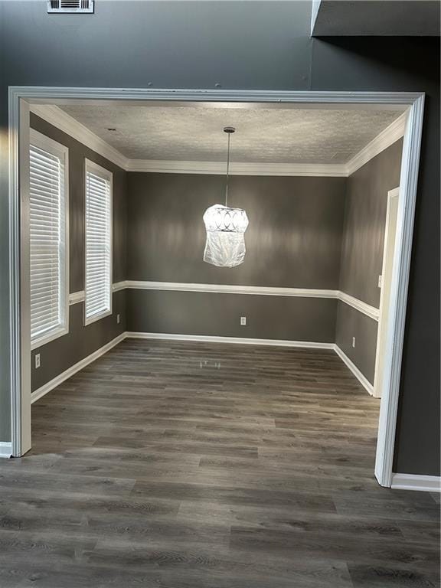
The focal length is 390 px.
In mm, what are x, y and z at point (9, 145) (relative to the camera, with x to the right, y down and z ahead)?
(-1292, -908, 2381)

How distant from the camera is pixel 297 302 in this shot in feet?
19.1

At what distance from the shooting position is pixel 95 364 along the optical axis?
182 inches

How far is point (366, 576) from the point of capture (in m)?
1.75

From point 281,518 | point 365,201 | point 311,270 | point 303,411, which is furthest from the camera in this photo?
point 311,270

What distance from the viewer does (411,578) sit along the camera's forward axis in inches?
69.0

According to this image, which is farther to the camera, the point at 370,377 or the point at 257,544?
the point at 370,377

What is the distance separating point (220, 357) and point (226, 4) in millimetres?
3876

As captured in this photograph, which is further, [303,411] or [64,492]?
[303,411]

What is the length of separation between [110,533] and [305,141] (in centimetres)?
402

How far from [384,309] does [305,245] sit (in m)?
2.18

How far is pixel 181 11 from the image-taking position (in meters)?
2.17

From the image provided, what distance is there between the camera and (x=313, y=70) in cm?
219

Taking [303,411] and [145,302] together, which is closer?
[303,411]

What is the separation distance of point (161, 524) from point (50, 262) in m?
2.64

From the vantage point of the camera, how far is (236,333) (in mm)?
5922

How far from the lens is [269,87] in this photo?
7.25 ft

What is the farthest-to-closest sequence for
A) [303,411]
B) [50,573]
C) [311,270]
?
1. [311,270]
2. [303,411]
3. [50,573]

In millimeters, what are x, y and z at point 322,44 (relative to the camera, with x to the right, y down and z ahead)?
(569, -1392, 2164)

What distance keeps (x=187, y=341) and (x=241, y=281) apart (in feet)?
4.02

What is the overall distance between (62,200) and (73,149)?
0.61m

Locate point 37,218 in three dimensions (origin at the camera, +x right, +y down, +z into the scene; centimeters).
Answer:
(-164, -67, 348)

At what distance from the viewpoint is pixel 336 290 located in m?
5.76
